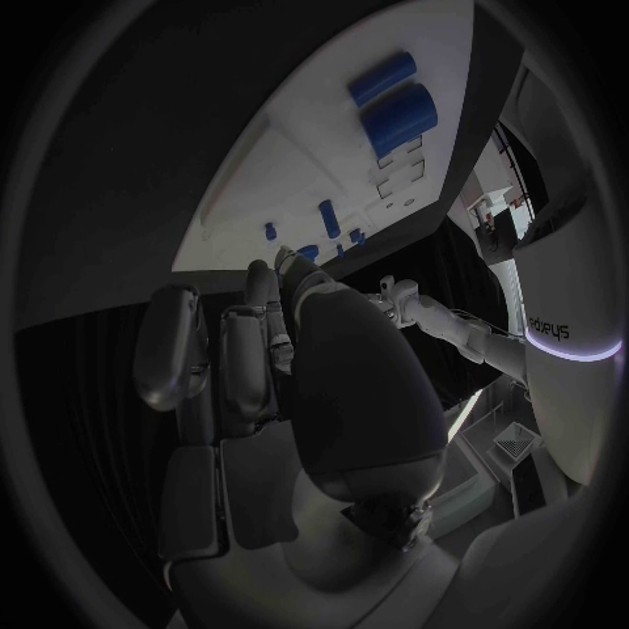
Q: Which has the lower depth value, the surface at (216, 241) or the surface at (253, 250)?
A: surface at (216, 241)
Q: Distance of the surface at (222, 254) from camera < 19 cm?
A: No.
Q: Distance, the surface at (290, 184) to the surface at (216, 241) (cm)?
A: 12.0
